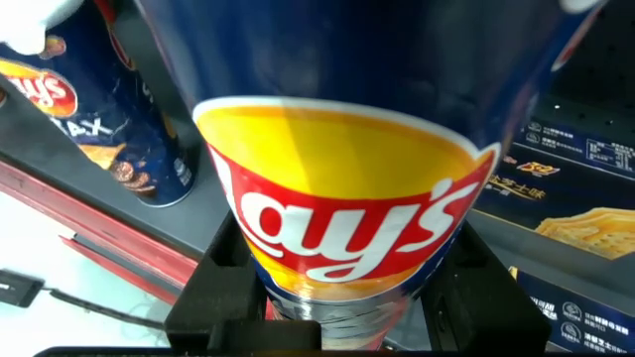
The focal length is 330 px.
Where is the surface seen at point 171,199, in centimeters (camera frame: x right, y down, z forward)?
(-15.7, 2.3, 35.2)

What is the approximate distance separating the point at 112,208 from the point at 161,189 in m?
0.100

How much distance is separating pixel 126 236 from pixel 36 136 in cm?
19.8

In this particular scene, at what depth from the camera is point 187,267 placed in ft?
1.179

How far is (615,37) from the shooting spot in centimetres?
29.7

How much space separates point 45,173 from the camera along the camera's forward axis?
0.392m

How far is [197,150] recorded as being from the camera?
1.287ft

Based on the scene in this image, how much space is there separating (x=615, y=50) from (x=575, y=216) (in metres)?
0.176

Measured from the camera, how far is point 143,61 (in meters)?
0.467

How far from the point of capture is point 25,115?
1.456 feet

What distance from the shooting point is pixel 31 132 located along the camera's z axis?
1.404 feet

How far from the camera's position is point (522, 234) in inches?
11.77

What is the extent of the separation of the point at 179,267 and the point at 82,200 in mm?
149

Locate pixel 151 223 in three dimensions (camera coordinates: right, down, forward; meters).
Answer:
(-0.188, 0.051, 0.368)

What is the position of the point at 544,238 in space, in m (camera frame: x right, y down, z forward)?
(0.211, 0.055, 0.298)

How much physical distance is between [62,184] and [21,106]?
16.8cm

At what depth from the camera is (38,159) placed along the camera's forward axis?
40.3cm
